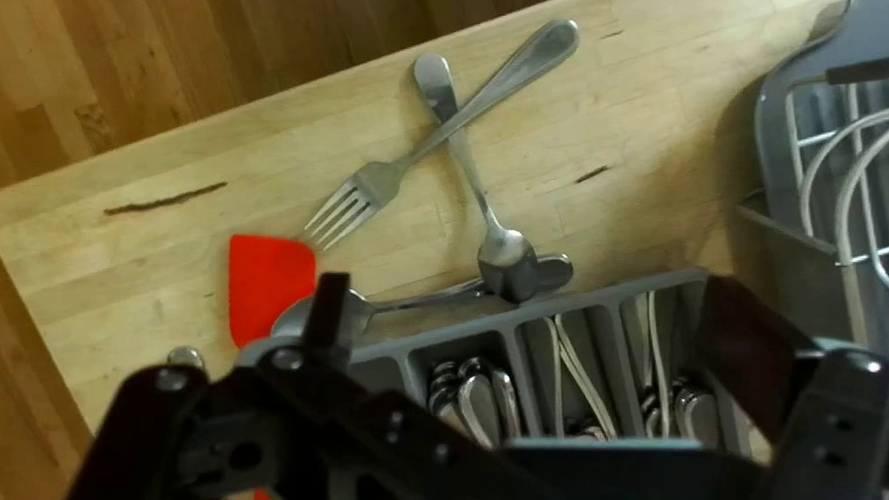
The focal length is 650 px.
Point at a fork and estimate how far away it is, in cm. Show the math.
Location: (370, 190)
Opposite edges: (306, 240), (574, 23)
Apparent size = √((574 − 306)² + (240 − 23)²) = 345 px
Real size ≈ 20.7 cm
Depth = focal length × real size / apparent size = 650 × 20.7 / 345 = 39.0 cm
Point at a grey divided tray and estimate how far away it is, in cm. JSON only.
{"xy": [507, 336], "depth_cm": 37.9}
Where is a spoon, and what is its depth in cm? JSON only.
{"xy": [507, 256], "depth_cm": 40.3}
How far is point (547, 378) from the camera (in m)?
0.420
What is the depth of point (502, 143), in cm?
39.4
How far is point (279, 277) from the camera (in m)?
0.415
